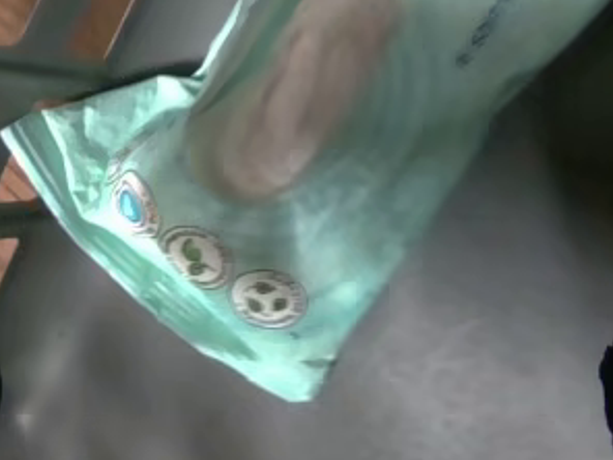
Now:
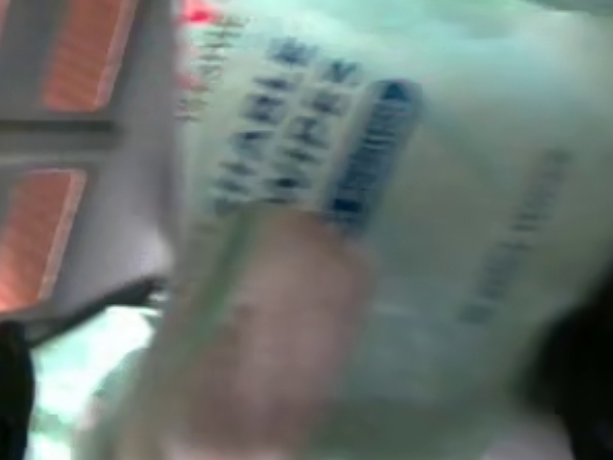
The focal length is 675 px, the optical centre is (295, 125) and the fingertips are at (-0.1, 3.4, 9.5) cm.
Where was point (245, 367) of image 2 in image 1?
[290, 81]
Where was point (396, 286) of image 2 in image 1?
[410, 31]
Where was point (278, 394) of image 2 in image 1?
[309, 98]
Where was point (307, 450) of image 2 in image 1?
[322, 159]
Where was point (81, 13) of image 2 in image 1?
out of view
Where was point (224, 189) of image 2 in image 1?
out of view
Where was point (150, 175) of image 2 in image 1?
out of view
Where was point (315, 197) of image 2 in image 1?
out of view
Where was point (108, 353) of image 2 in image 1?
[152, 107]
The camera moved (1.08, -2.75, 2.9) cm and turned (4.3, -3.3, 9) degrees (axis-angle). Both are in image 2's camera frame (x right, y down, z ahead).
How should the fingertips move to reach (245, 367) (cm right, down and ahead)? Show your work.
Same point in image 1: (290, 81)
Lens distortion: small
Without the rotation = (290, 81) rotated by (-4.3, 3.3, -9) degrees = (326, 130)
Shift in y = 130 - 367 = -237 px
Pixels from centre = 130 - 125 = 5 px
Depth = (focal length × move down - pixels from centre × move ahead) / shift = (675 × (-2.75) - 5 × 2.9) / (-237) = (-1856.25 - 14.5) / (-237) = -1870.75 / (-237) = 7.9 cm
Right of the camera = (x - centre x) × depth / focal length = (245 - 295) × 7.9 / 675 = -0.6 cm
Down from the camera = (y - centre y) × depth / focal length = (367 - 125) × 7.9 / 675 = 2.8 cm
From the fingertips = (right, down, depth) - fingertips = (-0.6, 2.8, 7.9) - (-0.1, 3.4, 9.5) = (-0.5, -0.6, -1.6) cm
Between the fingers? maybe
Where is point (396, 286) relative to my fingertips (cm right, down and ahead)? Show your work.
Same point in image 1: (410, 31)
Lens distortion: small
Without the rotation = (410, 31) rotated by (-4.3, 3.3, -9) degrees = (437, 61)
Shift in y = 61 - 286 = -225 px
Pixels from centre = 61 - 125 = -64 px
Depth = (focal length × move down - pixels from centre × move ahead) / shift = (675 × (-2.75) - (-64) × 2.9) / (-225) = (-1856.25 - (-185.6)) / (-225) = -1670.65 / (-225) = 7.4 cm
Right of the camera = (x - centre x) × depth / focal length = (396 - 295) × 7.4 / 675 = 1.1 cm
Down from the camera = (y - centre y) × depth / focal length = (286 - 125) × 7.4 / 675 = 1.8 cm
From the fingertips = (right, down, depth) - fingertips = (1.1, 1.8, 7.4) - (-0.1, 3.4, 9.5) = (1.2, -1.6, -2.1) cm
Between the fingers? no
